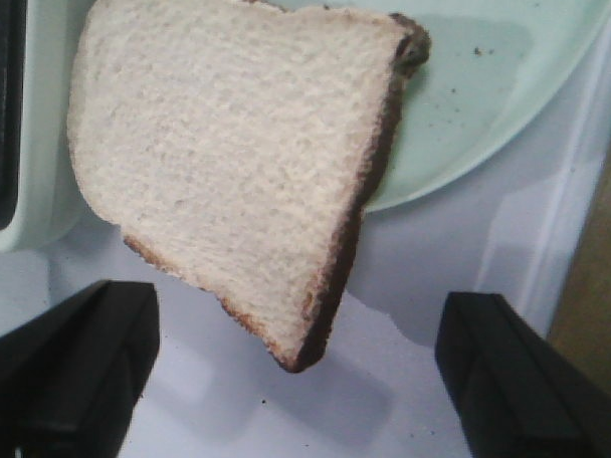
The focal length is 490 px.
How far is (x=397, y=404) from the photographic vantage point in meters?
0.186

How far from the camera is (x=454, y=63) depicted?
0.153 m

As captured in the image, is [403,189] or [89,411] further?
[403,189]

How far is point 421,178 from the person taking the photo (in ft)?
0.510

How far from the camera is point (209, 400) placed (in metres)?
0.244

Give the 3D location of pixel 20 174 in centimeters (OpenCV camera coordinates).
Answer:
(-11.7, -2.2, 20.2)

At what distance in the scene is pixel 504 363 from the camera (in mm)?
87

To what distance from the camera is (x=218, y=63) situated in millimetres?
165

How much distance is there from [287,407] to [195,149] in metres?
0.117

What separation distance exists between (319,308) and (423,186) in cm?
4.8

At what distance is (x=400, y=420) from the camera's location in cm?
18.6

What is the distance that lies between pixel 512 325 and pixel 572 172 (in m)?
0.066

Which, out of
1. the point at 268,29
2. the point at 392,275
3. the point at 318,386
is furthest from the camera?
the point at 318,386

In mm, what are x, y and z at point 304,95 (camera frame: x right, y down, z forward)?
(0, -40, 148)

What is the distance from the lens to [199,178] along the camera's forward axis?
0.173m

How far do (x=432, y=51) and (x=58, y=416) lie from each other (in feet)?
0.462

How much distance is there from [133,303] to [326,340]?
0.075 m

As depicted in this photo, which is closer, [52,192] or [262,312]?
[262,312]

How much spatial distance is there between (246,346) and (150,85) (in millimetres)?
119

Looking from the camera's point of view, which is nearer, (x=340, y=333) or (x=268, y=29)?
(x=268, y=29)

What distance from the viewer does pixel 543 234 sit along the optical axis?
0.149 m

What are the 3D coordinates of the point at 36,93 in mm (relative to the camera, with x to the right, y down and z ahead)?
(-107, -54, 195)

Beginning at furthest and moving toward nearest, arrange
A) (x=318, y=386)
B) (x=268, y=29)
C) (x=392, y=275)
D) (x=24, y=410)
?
(x=318, y=386)
(x=392, y=275)
(x=268, y=29)
(x=24, y=410)
